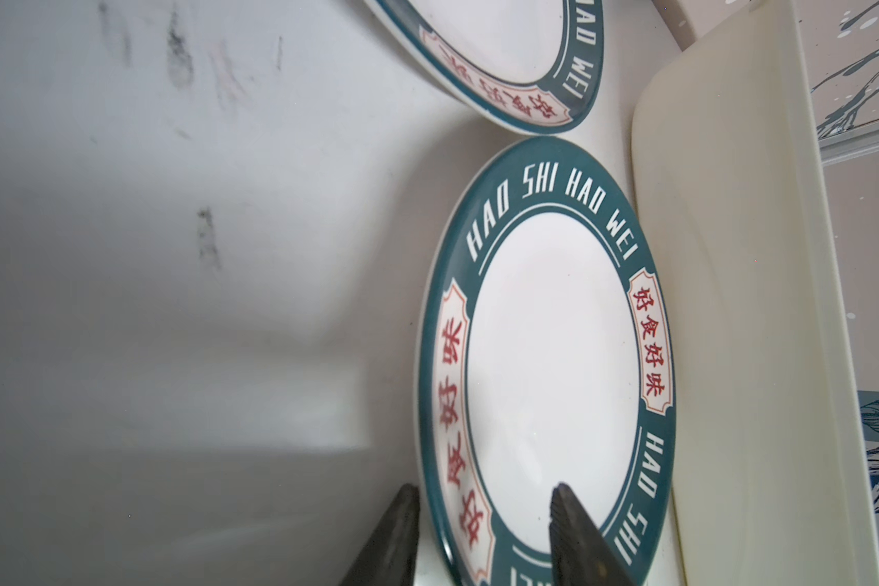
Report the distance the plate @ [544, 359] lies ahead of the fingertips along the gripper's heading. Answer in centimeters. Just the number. 5.7
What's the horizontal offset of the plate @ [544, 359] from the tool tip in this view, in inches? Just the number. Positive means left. -1.0
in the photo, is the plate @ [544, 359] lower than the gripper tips no
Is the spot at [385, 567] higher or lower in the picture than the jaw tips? lower
